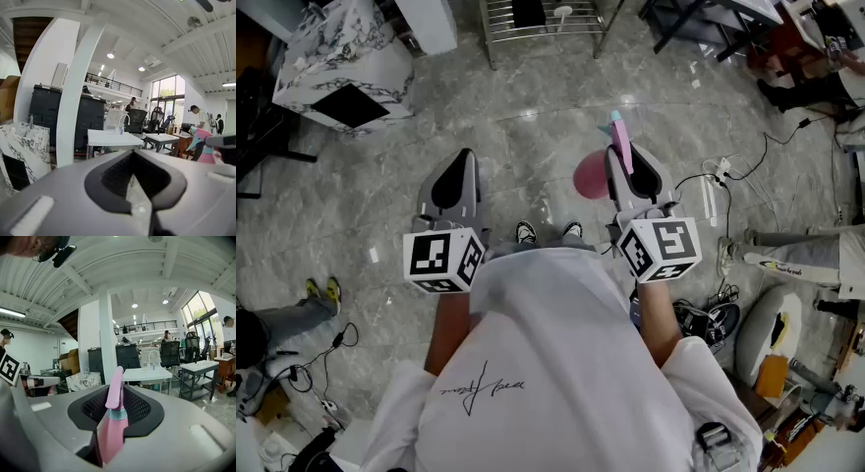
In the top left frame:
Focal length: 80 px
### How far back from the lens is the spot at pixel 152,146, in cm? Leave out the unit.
210.3

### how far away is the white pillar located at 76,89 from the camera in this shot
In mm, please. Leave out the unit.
968

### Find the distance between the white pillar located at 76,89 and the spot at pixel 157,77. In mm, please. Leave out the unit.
6790

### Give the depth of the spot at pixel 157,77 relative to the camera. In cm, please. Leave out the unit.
583.2

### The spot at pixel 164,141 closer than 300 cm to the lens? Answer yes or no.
yes

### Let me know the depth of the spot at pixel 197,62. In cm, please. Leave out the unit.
141.9

